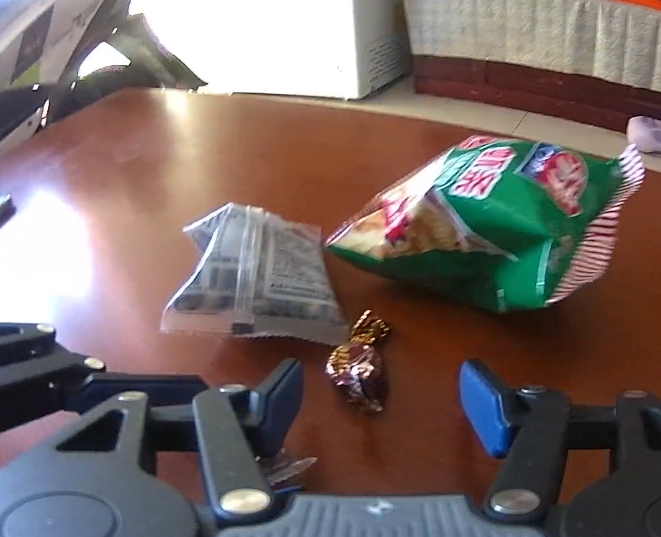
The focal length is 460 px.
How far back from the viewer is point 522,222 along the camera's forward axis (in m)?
0.15

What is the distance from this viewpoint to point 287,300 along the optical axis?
197 mm

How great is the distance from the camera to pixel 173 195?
1.124ft

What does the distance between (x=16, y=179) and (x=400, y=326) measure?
1.586 ft

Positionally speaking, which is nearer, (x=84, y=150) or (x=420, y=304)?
(x=420, y=304)

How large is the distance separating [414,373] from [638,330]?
11.1 cm

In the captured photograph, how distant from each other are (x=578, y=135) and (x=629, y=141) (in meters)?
0.20

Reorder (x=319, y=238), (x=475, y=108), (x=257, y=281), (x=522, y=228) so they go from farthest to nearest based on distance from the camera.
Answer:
(x=475, y=108) > (x=319, y=238) > (x=257, y=281) > (x=522, y=228)

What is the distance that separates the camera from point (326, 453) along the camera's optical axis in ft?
0.54

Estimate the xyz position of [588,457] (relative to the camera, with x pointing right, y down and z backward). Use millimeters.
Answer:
(82, 63, -123)

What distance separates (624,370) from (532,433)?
127 mm

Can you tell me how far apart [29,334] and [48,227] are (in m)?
0.23

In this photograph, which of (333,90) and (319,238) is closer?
(319,238)

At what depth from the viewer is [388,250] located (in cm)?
20.4

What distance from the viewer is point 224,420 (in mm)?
85

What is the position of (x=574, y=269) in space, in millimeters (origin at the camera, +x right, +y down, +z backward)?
(86, 1, -147)

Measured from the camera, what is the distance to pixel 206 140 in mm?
426

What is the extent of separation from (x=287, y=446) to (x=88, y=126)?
554 millimetres

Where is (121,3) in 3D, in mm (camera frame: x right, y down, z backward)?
(-578, -691, -983)

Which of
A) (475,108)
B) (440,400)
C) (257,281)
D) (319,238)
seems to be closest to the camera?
(440,400)

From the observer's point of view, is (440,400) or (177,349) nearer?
(440,400)

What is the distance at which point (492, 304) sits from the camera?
0.622ft

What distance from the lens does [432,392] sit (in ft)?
0.59
